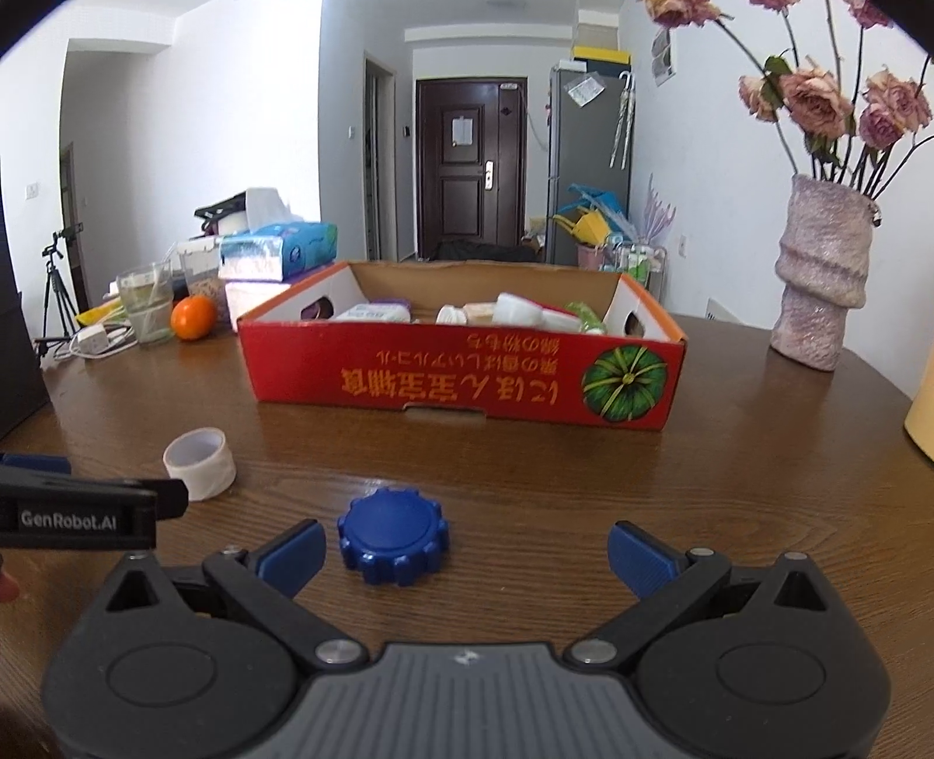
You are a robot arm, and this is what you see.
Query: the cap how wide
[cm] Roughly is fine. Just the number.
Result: 5
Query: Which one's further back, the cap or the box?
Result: box
